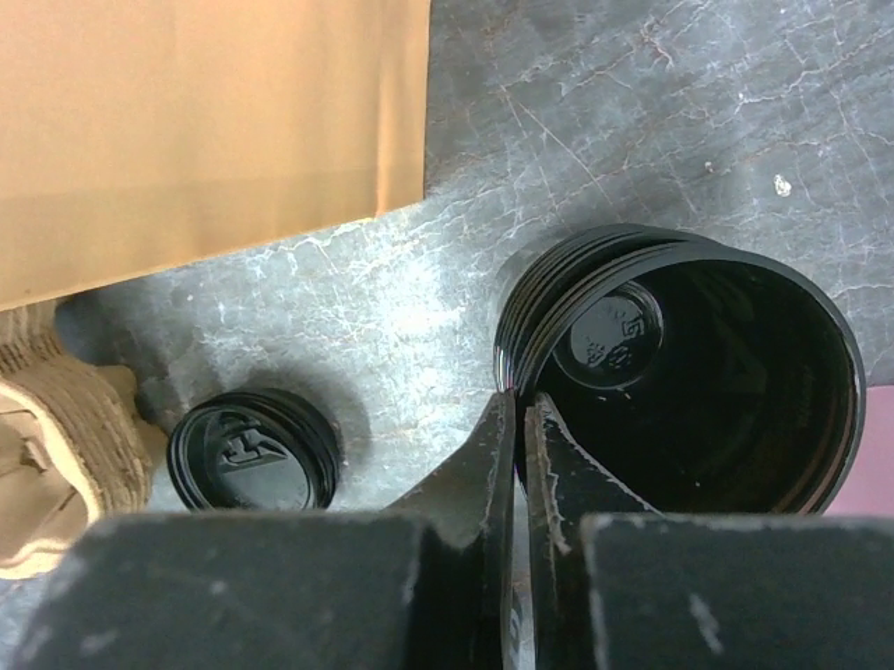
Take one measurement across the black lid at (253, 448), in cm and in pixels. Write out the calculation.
Real size ≈ 9.3 cm
Opposite edges: (169, 447), (338, 450)
Size in the image = √((338 - 169)² + (450 - 447)²) = 169 px
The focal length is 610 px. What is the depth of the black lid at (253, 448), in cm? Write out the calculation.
Depth = focal length · real size / size in the image = 610 · 9.3 / 169 = 33.6 cm
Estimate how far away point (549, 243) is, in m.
0.300
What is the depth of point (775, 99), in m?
0.266
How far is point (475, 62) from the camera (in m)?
0.281
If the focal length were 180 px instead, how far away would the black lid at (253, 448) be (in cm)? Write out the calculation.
Depth = focal length · real size / size in the image = 180 · 9.3 / 169 = 9.9 cm
